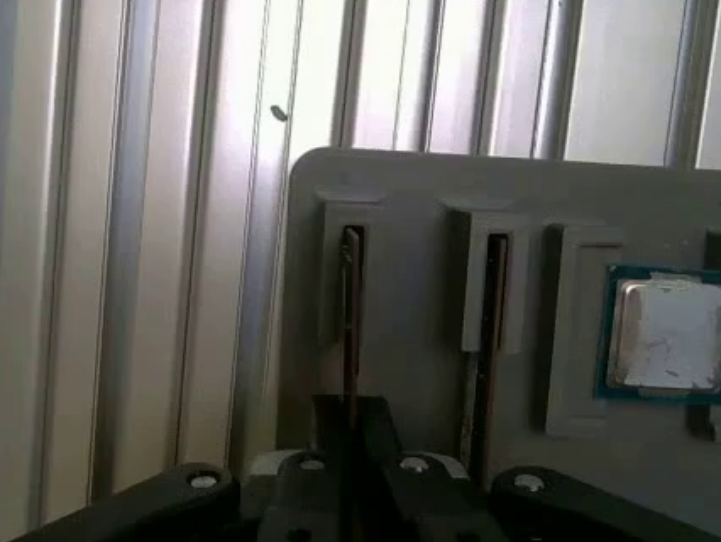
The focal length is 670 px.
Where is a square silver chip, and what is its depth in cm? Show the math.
Position in the image: (672, 319)
Edge pixels: (662, 393), (677, 275)
Size in the image = √((677 − 662)² + (393 − 275)²) = 119 px
True size ≈ 3.2 cm
Distance from the camera = focal length × true size ÷ size in the image = 670 × 3.2 ÷ 119 = 18.0 cm
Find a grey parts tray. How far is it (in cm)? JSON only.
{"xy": [491, 251], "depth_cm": 16.9}
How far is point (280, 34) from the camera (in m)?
0.190
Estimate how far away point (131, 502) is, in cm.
10.1
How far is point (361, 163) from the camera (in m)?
0.184
